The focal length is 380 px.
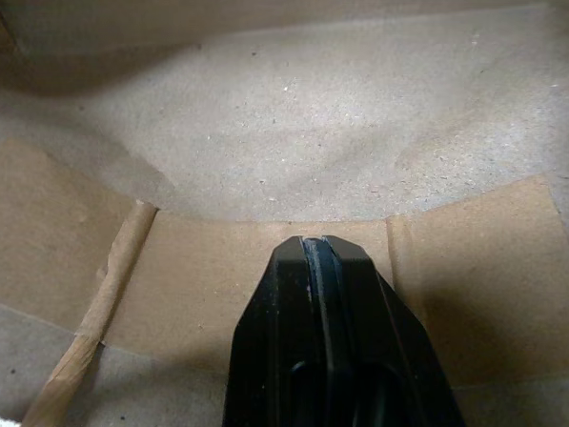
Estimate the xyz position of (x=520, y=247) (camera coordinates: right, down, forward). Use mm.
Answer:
(59, 8, 94)

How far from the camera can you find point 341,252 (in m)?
0.080

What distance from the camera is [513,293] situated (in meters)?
0.088

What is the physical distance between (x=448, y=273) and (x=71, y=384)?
0.096 metres

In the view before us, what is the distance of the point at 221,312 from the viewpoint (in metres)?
0.100

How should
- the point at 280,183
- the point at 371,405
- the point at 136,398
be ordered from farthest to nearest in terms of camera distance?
the point at 280,183, the point at 136,398, the point at 371,405

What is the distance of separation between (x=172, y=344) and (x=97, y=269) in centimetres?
3.1

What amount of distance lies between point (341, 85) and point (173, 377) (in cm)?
11.0

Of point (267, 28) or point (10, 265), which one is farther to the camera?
point (267, 28)

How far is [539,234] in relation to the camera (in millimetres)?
94

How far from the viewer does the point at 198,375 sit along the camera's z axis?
0.088 m

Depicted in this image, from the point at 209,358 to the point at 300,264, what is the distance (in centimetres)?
3.6

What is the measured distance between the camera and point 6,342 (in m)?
0.087

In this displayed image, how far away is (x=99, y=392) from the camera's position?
85mm

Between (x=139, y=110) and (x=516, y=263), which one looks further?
(x=139, y=110)

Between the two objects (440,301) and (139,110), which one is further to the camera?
(139,110)

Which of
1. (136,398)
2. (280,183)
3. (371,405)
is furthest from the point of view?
(280,183)

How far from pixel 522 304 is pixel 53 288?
0.115m

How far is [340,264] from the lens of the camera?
0.076 m

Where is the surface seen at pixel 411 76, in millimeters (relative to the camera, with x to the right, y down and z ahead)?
(46, -50, 137)

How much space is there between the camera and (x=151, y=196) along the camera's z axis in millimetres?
128

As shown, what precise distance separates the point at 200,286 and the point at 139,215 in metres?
0.035

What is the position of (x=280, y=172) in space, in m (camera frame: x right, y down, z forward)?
(-0.001, -0.014, 0.128)
